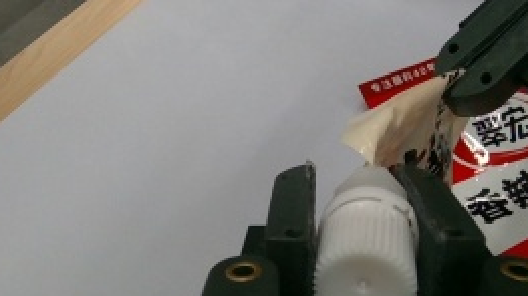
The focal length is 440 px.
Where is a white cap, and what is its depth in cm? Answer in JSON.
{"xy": [365, 282], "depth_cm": 8.1}
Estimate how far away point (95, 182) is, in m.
0.321
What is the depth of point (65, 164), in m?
0.332
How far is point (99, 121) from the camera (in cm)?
35.3
